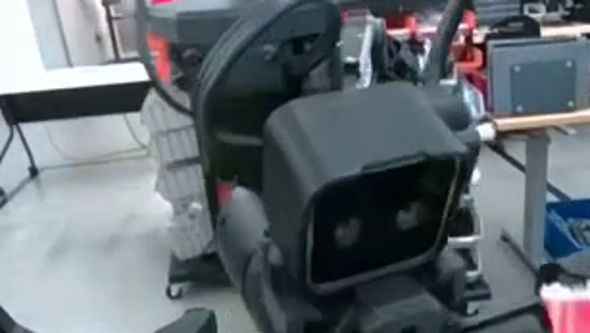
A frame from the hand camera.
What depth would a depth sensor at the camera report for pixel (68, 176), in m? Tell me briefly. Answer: Roughly 4.63 meters.
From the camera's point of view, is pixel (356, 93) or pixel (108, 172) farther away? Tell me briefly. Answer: Pixel (108, 172) is further away.
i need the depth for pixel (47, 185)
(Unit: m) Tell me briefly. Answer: Around 4.48 meters.
